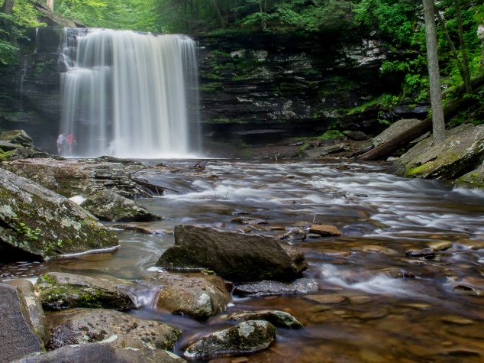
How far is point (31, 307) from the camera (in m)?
2.086
